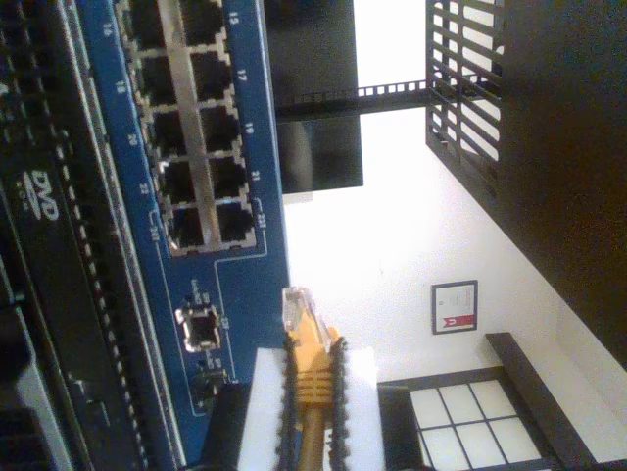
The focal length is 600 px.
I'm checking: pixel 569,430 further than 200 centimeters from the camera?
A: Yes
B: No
A: Yes
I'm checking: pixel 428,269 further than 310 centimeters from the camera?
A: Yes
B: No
A: Yes
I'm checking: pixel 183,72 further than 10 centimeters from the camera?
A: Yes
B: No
A: Yes
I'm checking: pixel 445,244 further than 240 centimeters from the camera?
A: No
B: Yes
B: Yes
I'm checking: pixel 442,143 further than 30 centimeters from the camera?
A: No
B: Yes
B: Yes
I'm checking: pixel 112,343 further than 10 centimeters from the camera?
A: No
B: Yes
B: Yes
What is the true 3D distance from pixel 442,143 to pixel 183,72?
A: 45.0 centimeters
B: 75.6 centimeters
A: 45.0 centimeters
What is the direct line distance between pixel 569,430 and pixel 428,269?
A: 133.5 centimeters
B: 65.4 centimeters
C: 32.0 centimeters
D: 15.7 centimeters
A: 133.5 centimeters
